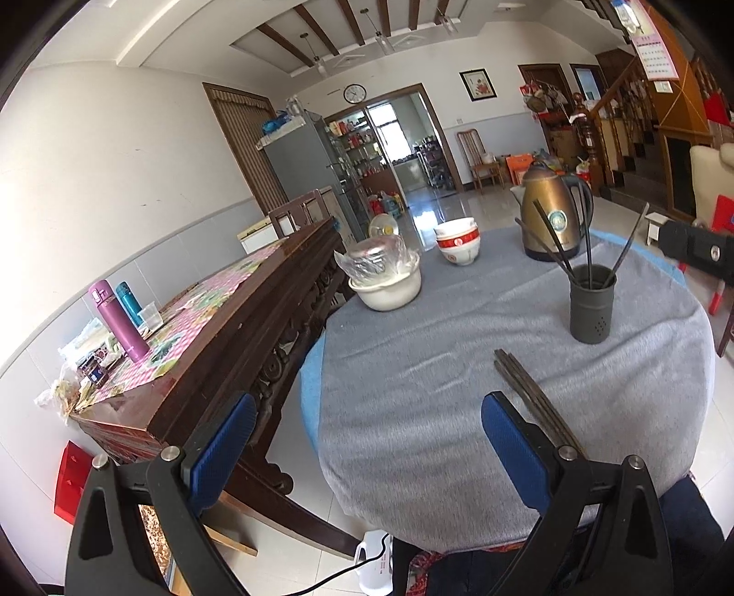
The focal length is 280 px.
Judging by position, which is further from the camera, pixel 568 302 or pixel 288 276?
pixel 288 276

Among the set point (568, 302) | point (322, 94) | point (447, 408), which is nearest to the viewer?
point (447, 408)

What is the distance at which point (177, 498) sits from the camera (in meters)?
0.048

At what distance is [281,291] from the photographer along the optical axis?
0.634 meters

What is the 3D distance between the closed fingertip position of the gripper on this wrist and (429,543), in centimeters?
22.6

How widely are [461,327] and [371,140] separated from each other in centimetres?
461.9

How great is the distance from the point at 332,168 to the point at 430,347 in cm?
275.8

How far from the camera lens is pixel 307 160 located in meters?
2.650

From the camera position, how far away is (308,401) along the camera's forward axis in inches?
19.81

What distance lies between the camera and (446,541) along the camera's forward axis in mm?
206

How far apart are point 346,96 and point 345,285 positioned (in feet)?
14.104

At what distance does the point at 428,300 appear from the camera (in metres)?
0.637

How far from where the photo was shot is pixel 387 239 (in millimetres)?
618

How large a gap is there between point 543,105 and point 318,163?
159.64 inches

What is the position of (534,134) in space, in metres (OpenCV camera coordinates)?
(2.880, -3.085, 3.439)

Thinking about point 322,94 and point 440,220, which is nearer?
point 440,220

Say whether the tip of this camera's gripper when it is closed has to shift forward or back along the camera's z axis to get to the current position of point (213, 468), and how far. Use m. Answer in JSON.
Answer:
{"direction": "back", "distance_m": 0.063}

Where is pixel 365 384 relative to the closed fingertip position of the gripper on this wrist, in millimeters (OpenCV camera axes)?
(0, 88, 353)

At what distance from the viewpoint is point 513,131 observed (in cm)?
350.5

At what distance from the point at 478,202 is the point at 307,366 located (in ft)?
11.947

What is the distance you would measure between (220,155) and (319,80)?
9.275 ft

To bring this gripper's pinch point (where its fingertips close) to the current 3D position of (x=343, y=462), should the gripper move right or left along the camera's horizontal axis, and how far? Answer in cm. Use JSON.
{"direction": "left", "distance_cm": 3.1}

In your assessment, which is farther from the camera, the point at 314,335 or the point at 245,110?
the point at 245,110

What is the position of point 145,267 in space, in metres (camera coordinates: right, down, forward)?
(-1.181, -0.254, 1.153)

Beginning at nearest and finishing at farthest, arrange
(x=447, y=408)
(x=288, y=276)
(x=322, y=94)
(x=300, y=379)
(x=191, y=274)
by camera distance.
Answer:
(x=447, y=408)
(x=300, y=379)
(x=288, y=276)
(x=191, y=274)
(x=322, y=94)

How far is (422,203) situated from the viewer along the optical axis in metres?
4.454

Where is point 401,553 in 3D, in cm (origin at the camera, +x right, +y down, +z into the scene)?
(5.1, 34.9, 29.9)
